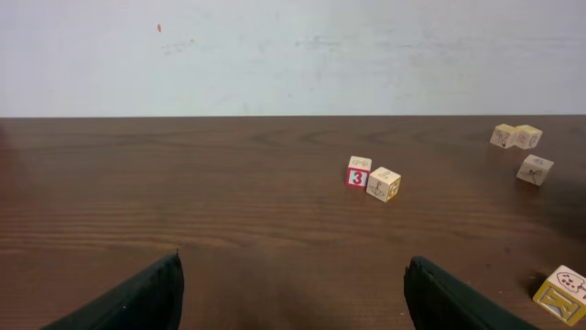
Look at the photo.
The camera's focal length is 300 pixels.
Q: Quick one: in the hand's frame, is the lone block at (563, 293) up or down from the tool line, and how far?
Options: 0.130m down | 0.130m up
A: 0.130m down
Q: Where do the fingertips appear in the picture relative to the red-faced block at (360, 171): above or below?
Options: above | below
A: below
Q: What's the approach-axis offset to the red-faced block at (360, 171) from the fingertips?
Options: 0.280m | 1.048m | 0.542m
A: 0.280m
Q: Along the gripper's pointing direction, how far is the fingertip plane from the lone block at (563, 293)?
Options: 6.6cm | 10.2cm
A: 10.2cm
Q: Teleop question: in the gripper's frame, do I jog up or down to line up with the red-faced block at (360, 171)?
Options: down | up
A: down
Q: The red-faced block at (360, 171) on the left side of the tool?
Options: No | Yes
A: No
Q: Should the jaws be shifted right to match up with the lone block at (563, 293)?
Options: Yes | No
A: Yes
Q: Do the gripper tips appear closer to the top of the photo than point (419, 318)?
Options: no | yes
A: yes
